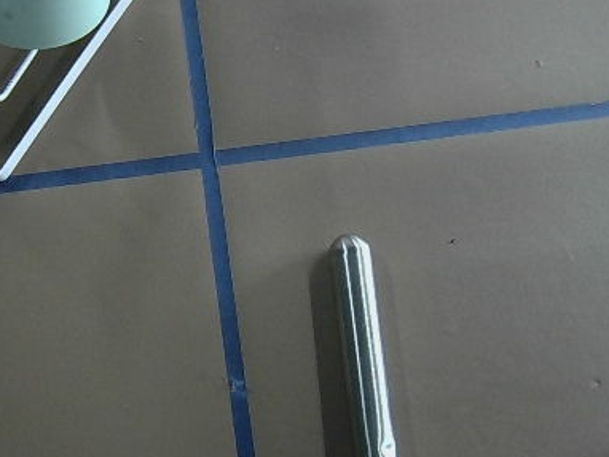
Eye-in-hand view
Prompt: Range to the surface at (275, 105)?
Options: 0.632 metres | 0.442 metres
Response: 0.442 metres

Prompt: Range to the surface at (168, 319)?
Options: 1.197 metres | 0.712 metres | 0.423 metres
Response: 0.423 metres

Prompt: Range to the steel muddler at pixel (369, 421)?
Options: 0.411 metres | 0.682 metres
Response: 0.411 metres

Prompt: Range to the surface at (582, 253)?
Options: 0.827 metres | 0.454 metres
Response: 0.454 metres

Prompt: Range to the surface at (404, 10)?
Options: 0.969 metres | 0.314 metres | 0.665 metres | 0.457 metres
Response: 0.457 metres

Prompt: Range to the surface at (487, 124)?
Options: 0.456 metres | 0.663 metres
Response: 0.456 metres

